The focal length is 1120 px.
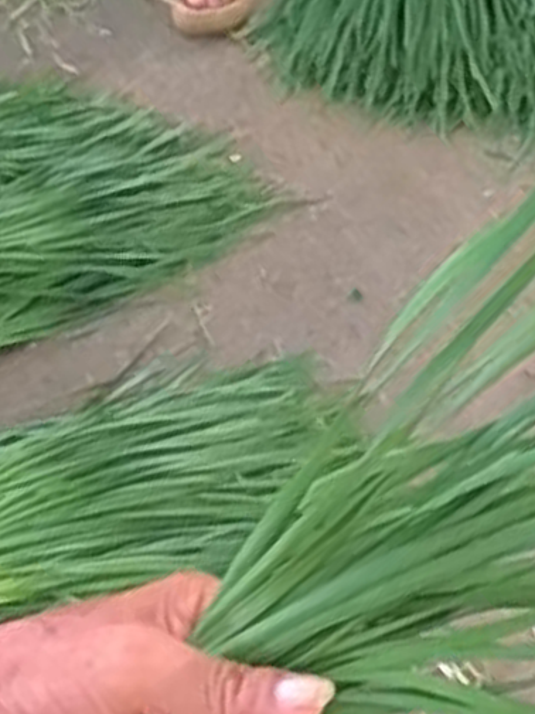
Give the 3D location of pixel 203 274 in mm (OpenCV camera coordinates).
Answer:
(-70, -90, 1240)

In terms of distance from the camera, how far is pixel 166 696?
34.7cm

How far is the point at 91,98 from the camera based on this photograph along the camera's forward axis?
1.40 meters

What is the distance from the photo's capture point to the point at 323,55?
1425 millimetres

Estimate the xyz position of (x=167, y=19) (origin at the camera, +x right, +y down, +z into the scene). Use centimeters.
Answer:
(-13.2, -45.0, 152.2)

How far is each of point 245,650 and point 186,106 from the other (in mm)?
1148

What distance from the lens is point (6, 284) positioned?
1.18 m

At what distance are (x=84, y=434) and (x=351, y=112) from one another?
1.968 feet

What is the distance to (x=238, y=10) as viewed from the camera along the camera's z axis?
4.920ft

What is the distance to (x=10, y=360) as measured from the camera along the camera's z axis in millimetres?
1166

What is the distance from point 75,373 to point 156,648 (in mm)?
823

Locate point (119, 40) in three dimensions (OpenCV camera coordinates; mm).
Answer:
(-193, -415, 1500)

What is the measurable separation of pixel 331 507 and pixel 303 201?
98.2cm

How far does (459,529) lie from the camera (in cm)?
35.0

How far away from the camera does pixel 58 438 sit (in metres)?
1.03

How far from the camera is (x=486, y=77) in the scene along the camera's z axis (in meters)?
1.37
